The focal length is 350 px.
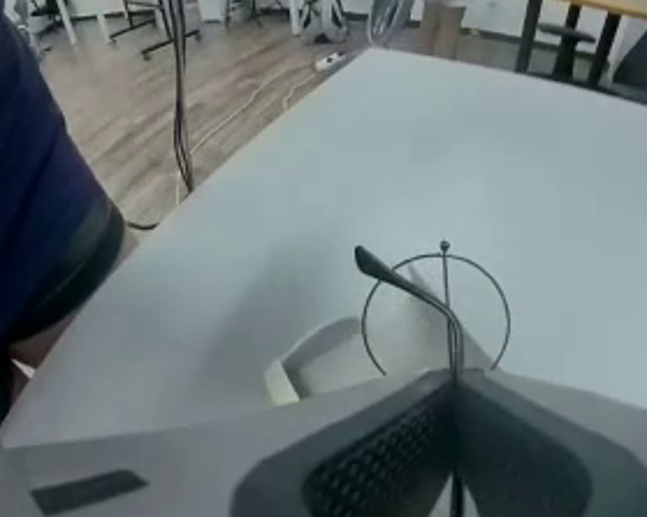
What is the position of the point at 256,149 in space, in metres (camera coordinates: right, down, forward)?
(-0.072, -0.108, 0.360)

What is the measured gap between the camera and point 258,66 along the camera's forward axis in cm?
249.2

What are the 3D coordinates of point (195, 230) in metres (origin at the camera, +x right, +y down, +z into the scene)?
(-0.104, -0.021, 0.299)

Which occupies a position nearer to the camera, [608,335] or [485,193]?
[608,335]

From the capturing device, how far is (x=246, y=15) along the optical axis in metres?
3.471

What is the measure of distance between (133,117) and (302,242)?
2.380 m

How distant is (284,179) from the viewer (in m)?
0.323

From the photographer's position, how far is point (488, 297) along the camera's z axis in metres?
0.217

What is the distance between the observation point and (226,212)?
1.010 ft

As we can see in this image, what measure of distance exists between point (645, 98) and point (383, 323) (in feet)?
3.159

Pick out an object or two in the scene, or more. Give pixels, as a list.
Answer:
- thin black wire-rim glasses (381, 274)
- open white glasses case (304, 360)

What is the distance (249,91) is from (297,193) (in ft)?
7.245

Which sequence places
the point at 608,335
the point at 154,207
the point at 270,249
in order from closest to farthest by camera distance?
the point at 608,335 → the point at 270,249 → the point at 154,207

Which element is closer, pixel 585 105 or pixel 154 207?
pixel 585 105

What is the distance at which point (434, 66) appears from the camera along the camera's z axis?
0.450m

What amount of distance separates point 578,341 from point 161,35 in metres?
4.322

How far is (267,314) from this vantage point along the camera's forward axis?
240mm

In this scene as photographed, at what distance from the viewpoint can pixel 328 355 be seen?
209 mm
